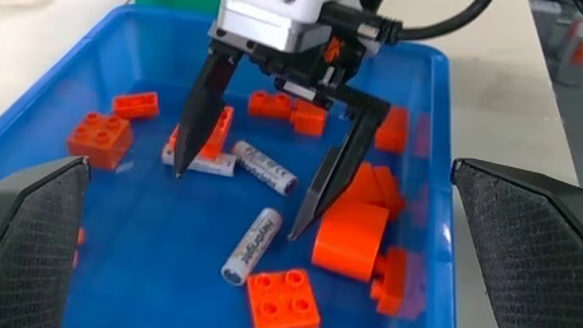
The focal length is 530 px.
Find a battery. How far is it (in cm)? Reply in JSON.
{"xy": [265, 227], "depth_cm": 27.6}
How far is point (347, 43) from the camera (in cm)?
24.4
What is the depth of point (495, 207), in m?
0.088
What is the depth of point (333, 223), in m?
0.257
